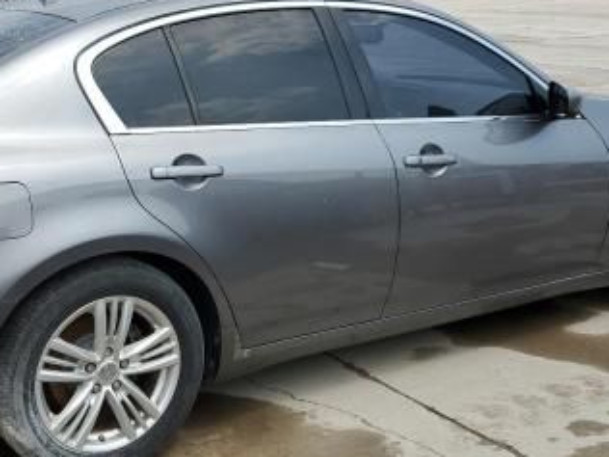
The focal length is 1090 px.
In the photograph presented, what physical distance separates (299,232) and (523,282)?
4.20ft

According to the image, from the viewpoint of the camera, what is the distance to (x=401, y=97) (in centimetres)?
431

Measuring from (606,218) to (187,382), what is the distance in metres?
2.21

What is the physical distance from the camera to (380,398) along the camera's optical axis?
4.33 meters

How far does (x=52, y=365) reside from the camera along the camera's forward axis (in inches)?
135

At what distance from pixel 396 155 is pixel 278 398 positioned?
106cm

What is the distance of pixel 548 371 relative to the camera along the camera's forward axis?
4675 mm

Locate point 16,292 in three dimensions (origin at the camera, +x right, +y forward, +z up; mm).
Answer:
(-861, 3218, -191)

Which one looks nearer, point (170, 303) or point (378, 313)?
point (170, 303)

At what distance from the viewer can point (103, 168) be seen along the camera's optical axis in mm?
3437

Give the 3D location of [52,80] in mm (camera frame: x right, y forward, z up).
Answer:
(-819, 3508, 484)

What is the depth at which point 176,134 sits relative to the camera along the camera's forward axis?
12.0 feet

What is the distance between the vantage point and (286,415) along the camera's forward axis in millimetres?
4165

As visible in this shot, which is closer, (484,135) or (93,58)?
(93,58)

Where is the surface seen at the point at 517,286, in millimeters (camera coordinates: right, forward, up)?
(895, 4710, -243)

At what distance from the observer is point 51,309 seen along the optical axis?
10.9ft

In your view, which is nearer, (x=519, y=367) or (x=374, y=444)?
(x=374, y=444)

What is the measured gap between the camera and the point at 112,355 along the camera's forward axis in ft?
11.6

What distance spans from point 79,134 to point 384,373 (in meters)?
1.78

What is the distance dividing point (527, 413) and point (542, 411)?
7 cm

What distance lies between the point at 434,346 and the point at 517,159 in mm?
936
